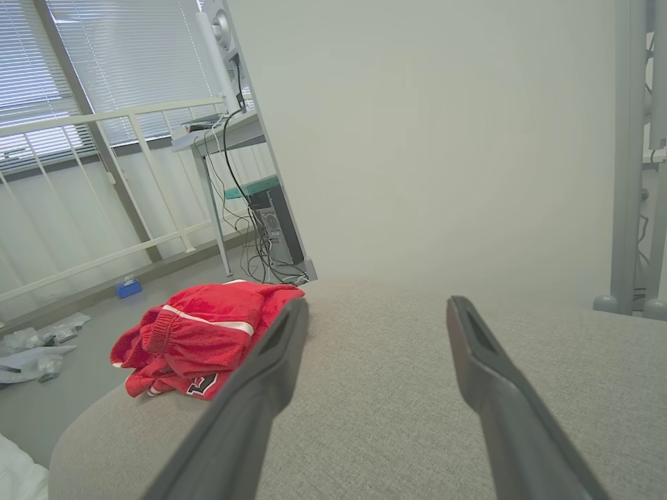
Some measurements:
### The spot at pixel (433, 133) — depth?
Around 26.3in.

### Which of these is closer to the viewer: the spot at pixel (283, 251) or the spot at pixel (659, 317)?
The spot at pixel (659, 317).

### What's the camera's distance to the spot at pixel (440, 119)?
Around 25.3in.

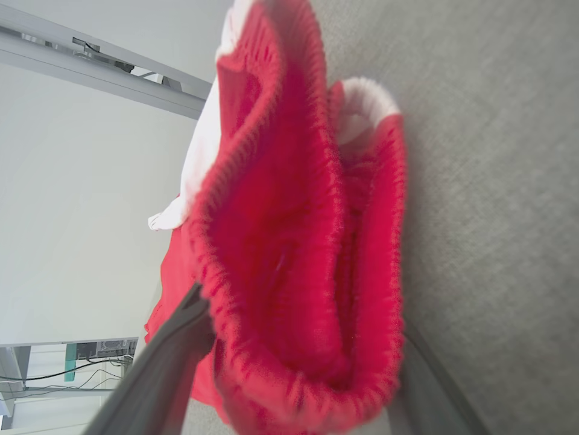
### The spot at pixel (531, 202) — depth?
Around 2.6in.

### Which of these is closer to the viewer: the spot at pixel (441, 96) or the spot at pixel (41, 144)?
The spot at pixel (441, 96).

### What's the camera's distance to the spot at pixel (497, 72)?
Around 3.0in.

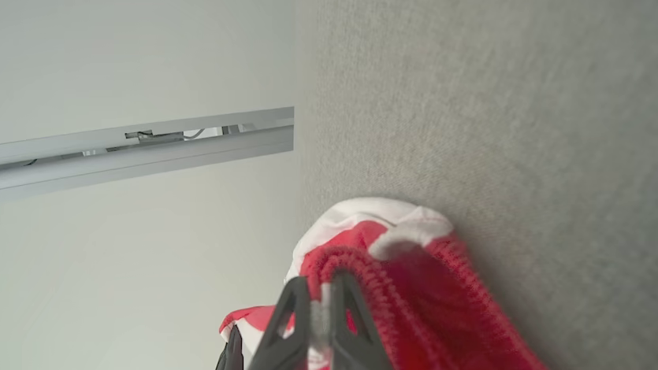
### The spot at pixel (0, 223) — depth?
Around 19.9in.

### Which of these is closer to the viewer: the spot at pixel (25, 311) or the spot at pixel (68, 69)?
The spot at pixel (68, 69).

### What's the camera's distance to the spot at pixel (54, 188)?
Around 19.9in.

